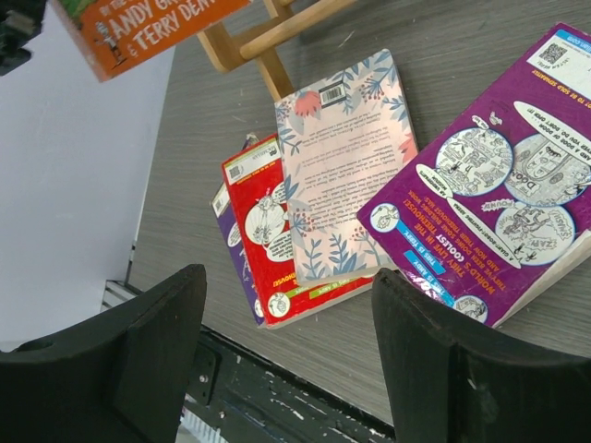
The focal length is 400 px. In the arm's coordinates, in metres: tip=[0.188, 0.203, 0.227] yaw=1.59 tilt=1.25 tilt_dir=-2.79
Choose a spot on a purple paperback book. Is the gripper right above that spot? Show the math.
Purple paperback book: pixel (559, 159)
Going straight down, the gripper lands at: (466, 297)
Error right in the picture ≈ 0.064 m
Error up in the picture ≈ 0.085 m
Picture right, in the arm's axes = (cos(yaw), sin(yaw)) = (cos(1.59), sin(1.59)) = (-0.019, 1.000)
Picture up, in the arm's axes = (-sin(yaw), cos(yaw)) = (-1.000, -0.019)
Move = error right · picture right + error up · picture up = 0.064 · (-0.019, 1.000) + 0.085 · (-1.000, -0.019) = (-0.086, 0.062) m
New position = tip + move = (0.188, 0.203) + (-0.086, 0.062) = (0.102, 0.265) m
Distance to move = √((-0.086)² + 0.062²) = 0.106 m
Lined up (within 0.02 m)? 0.106 ≥ 0.02, so no
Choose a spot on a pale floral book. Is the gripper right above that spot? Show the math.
Pale floral book: pixel (343, 120)
Going straight down, the gripper lands at: (466, 297)
Error right in the picture ≈ -0.097 m
Error up in the picture ≈ 0.169 m
Picture right, in the arm's axes = (cos(yaw), sin(yaw)) = (cos(1.59), sin(1.59)) = (-0.019, 1.000)
Picture up, in the arm's axes = (-sin(yaw), cos(yaw)) = (-1.000, -0.019)
Move = error right · picture right + error up · picture up = -0.097 · (-0.019, 1.000) + 0.169 · (-1.000, -0.019) = (-0.167, -0.100) m
New position = tip + move = (0.188, 0.203) + (-0.167, -0.100) = (0.021, 0.103) m
Distance to move = √((-0.167)² + (-0.100)²) = 0.195 m
Lined up (within 0.02 m)? 0.195 ≥ 0.02, so no
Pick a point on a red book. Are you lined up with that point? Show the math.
Red book: pixel (289, 300)
Going straight down, the gripper lands at: (466, 297)
Error right in the picture ≈ -0.162 m
Error up in the picture ≈ 0.005 m
Picture right, in the arm's axes = (cos(yaw), sin(yaw)) = (cos(1.59), sin(1.59)) = (-0.019, 1.000)
Picture up, in the arm's axes = (-sin(yaw), cos(yaw)) = (-1.000, -0.019)
Move = error right · picture right + error up · picture up = -0.162 · (-0.019, 1.000) + 0.005 · (-1.000, -0.019) = (-0.002, -0.162) m
New position = tip + move = (0.188, 0.203) + (-0.002, -0.162) = (0.186, 0.041) m
Distance to move = √((-0.002)² + (-0.162)²) = 0.162 m
Lined up (within 0.02 m)? 0.162 ≥ 0.02, so no
